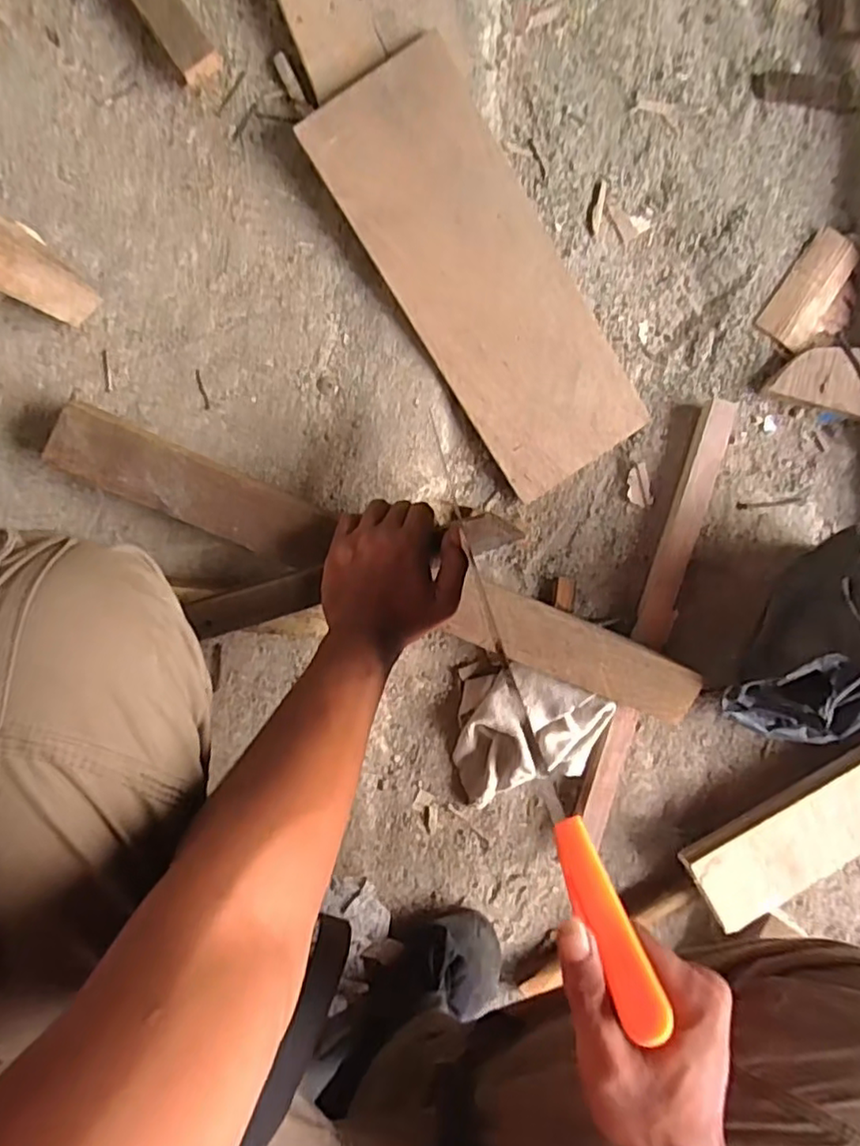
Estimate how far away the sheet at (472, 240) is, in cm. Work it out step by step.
Edge pixels: (362, 77), (596, 461)
True size ≈ 36.8 cm
Size in the image = √((596 − 362)² + (461 − 77)²) = 450 px
Focal length ≈ 620 px
Depth = focal length × true size ÷ size in the image = 620 × 36.8 ÷ 450 = 50.7 cm
